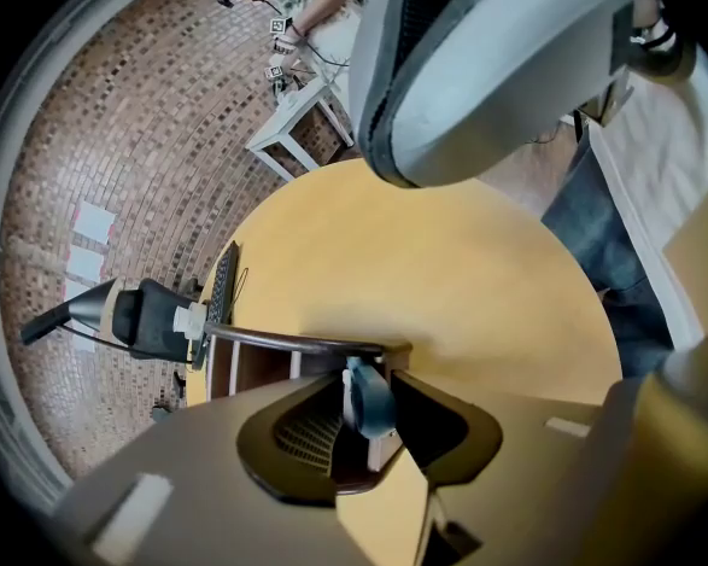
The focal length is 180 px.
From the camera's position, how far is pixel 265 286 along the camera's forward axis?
1.064 feet

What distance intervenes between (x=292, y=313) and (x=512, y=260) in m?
0.279

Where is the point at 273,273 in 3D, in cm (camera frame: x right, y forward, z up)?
(-14.9, 32.2, 1.8)

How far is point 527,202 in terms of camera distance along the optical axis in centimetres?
13.2

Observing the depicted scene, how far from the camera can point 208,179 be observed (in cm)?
104.3

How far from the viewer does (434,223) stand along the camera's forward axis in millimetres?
185

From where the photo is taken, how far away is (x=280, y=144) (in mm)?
1281

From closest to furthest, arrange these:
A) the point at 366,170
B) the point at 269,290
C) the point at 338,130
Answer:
the point at 366,170 → the point at 269,290 → the point at 338,130

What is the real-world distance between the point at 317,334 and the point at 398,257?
0.456 feet

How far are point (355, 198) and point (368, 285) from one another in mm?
143

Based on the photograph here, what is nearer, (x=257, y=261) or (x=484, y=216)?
(x=484, y=216)

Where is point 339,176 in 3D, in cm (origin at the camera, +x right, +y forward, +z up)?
(-2.8, 30.1, 19.1)

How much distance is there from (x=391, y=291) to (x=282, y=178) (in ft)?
5.611

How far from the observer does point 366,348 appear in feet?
0.394

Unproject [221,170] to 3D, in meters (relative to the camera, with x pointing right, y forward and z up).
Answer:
(-1.004, 1.080, 0.838)

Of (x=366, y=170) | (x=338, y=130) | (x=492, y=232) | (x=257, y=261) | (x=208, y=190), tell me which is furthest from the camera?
(x=338, y=130)

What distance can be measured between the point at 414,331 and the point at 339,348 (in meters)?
0.090

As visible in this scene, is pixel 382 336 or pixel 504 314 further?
pixel 382 336

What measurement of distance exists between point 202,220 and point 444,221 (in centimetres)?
163.2

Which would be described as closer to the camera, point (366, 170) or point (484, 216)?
point (484, 216)

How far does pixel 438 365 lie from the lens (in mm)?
145

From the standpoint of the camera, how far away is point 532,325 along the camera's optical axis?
0.111m

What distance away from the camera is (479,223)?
158 millimetres
